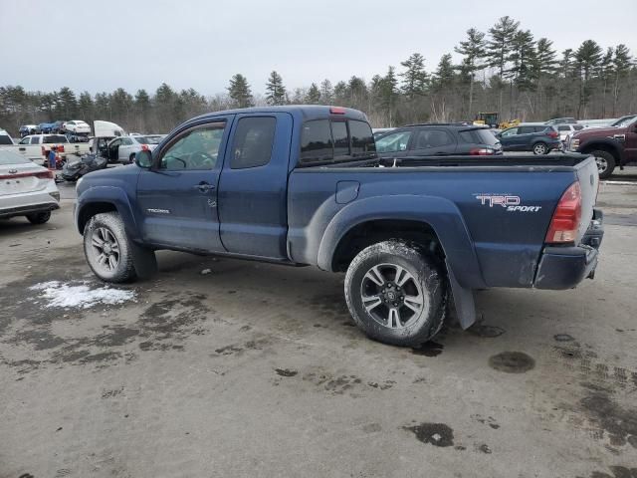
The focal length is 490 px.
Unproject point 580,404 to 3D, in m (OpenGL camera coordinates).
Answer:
(1.58, -1.00, -2.92)

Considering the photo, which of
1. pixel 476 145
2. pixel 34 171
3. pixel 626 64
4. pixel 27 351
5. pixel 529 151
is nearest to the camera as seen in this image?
pixel 27 351

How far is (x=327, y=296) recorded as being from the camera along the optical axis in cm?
498

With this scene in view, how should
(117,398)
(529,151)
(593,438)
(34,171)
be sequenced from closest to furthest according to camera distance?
(593,438) < (117,398) < (34,171) < (529,151)

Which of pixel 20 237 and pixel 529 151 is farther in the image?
pixel 529 151

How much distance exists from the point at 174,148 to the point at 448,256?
305 centimetres

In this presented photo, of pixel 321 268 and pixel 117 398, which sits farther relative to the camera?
pixel 321 268

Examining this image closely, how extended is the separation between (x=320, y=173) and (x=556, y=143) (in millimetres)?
22615

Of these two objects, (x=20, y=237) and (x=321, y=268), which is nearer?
(x=321, y=268)

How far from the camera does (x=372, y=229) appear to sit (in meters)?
3.92

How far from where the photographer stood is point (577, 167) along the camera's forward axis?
3.11 m

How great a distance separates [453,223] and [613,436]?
1.51 meters

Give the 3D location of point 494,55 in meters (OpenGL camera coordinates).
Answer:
(23.34, 24.40, -64.44)

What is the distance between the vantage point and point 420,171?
3.49 meters

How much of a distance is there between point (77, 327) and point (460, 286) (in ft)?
11.0

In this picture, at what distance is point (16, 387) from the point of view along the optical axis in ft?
10.9

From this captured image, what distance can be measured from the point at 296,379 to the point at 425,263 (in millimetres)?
1247

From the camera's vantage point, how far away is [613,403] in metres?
2.91

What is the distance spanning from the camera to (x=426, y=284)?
353cm

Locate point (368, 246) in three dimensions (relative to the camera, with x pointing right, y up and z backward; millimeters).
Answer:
(409, -61, -3951)

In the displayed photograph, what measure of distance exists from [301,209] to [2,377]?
98.9 inches

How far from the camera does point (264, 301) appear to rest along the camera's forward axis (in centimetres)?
490

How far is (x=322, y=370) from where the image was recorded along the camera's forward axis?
3.43 metres
